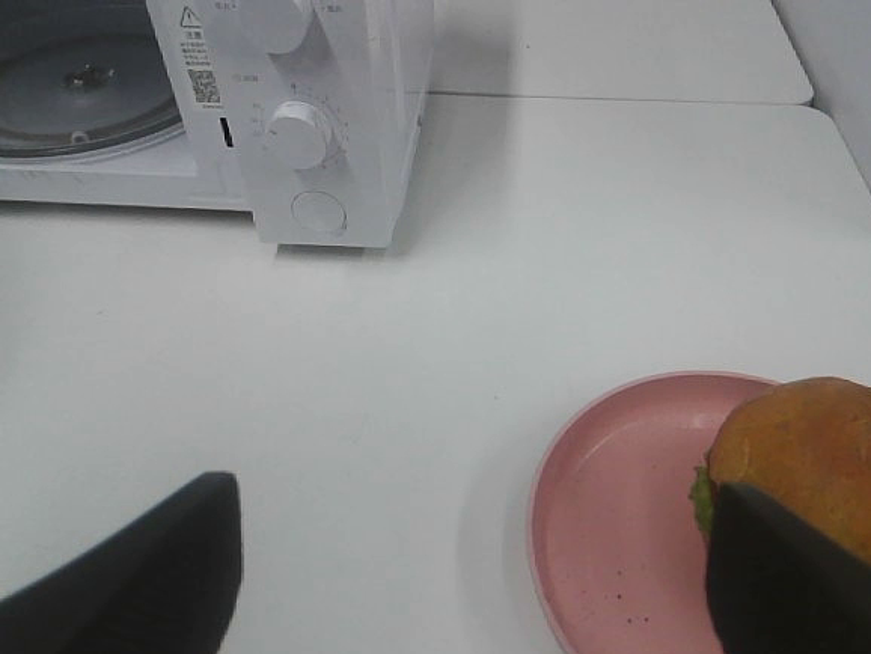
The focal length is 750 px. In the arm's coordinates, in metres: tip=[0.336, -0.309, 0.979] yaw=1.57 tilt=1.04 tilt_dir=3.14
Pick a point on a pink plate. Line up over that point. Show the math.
Pink plate: pixel (611, 528)
Going straight down, the gripper lands: below the image
Offset right in the image ≈ 0.073 m
Offset up in the image ≈ 0.110 m
Image right, in the arm's axes = (cos(yaw), sin(yaw)) = (cos(1.57), sin(1.57)) = (0.001, 1.000)
Image up, in the arm's axes = (-sin(yaw), cos(yaw)) = (-1.000, 0.001)
Move = offset right × image right + offset up × image up = 0.073 × (0.001, 1.000) + 0.110 × (-1.000, 0.001) = (-0.110, 0.073) m
Target = tip + move = (0.336, -0.309) + (-0.110, 0.073) = (0.226, -0.236) m
Length of the move = √((-0.110)² + 0.073²) = 0.132 m
Lined up to begin with (within 0.02 m)? 0.132 ≥ 0.02, so no
